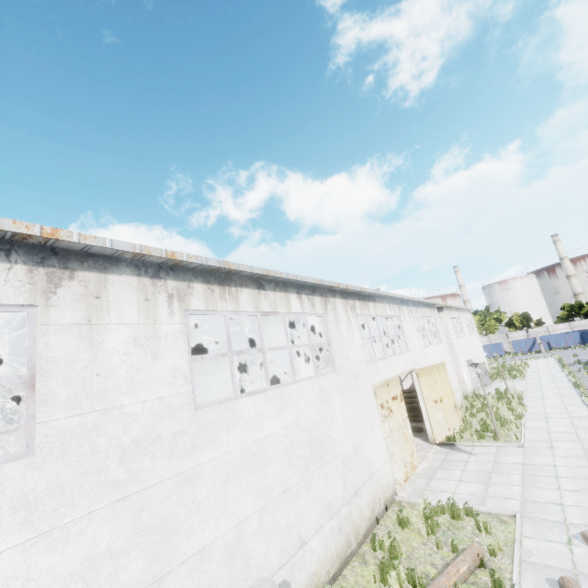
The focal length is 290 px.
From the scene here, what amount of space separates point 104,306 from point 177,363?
1693 millimetres

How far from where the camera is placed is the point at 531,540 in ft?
24.9

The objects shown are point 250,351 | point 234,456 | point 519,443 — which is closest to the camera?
point 234,456

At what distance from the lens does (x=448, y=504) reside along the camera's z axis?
927 centimetres

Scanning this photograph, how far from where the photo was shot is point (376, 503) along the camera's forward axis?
9.77 metres

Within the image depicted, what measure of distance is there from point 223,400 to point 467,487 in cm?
1014

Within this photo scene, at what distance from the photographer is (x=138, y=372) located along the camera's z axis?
523cm

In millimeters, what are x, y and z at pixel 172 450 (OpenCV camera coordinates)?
(-2196, 2826, 5305)

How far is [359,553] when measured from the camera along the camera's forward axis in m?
8.30

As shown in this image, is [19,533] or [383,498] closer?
[19,533]

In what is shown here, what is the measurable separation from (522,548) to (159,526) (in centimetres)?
876

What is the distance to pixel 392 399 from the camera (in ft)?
42.4

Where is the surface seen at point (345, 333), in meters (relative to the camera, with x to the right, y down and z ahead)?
(2.01, 1.55, 11.41)

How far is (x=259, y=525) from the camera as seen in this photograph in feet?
20.5

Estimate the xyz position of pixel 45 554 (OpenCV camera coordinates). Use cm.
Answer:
(-319, 334, 377)

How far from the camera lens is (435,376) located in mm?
16781

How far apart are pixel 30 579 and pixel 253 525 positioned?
3.70 m

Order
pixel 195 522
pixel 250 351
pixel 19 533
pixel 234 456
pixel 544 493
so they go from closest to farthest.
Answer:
pixel 19 533 < pixel 195 522 < pixel 234 456 < pixel 250 351 < pixel 544 493

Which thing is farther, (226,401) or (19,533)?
(226,401)

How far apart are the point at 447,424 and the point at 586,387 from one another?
1369 cm

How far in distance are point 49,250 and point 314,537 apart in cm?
850

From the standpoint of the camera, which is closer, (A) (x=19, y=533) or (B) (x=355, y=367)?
(A) (x=19, y=533)

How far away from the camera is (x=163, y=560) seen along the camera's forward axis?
15.5 feet
